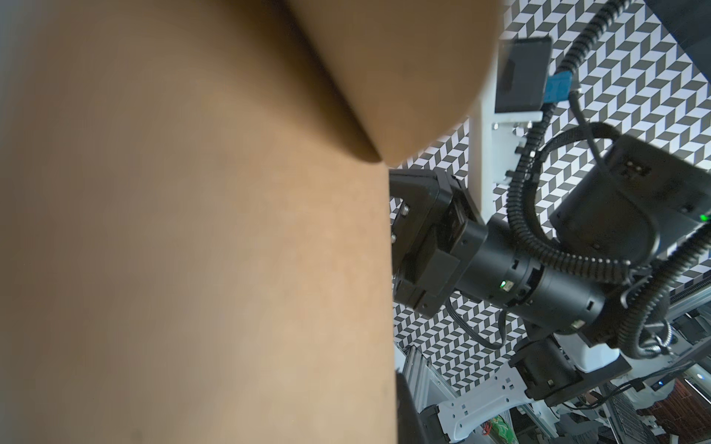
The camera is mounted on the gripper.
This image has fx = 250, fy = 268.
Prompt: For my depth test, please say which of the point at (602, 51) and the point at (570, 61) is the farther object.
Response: the point at (602, 51)

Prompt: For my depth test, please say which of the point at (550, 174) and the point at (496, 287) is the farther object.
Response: the point at (550, 174)

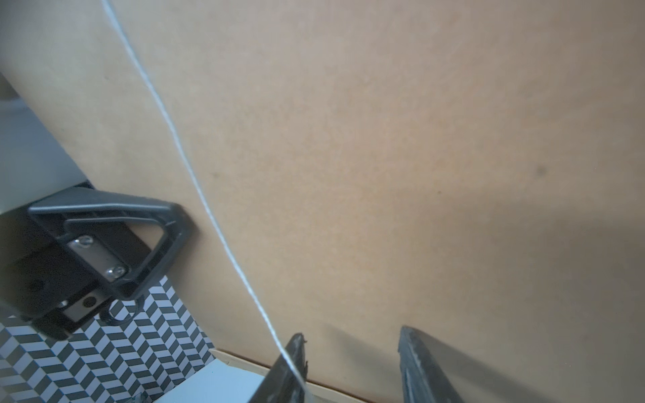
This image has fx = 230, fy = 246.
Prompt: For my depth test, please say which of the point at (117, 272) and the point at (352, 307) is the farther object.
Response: the point at (117, 272)

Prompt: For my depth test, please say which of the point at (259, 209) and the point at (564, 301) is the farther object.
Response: the point at (259, 209)

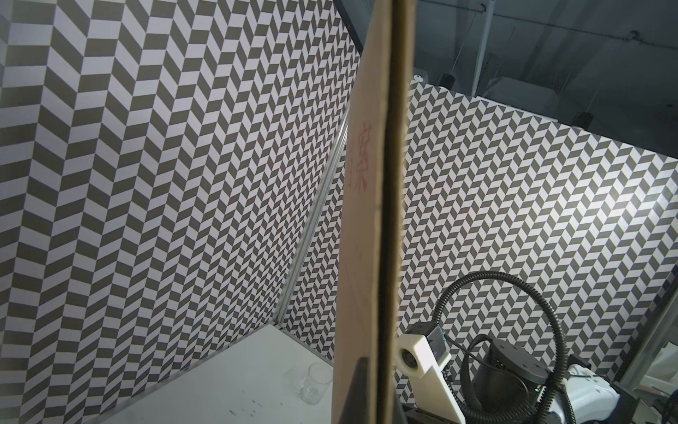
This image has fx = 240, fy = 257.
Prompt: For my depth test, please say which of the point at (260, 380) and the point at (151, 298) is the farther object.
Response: the point at (260, 380)

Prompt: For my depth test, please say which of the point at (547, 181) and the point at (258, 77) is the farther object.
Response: the point at (547, 181)

